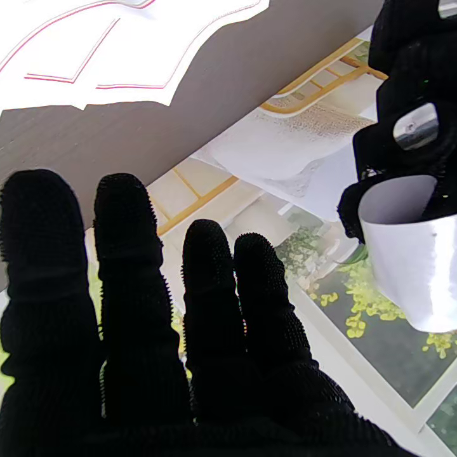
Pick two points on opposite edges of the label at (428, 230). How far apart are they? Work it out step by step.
Actual size ≈ 4.3 cm
Endpoints: (415, 175), (453, 330)
Apparent size = √((453 - 415)² + (330 - 175)²) = 160 px
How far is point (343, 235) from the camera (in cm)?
46.1
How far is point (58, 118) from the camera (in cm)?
24.9
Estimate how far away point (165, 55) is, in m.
0.27
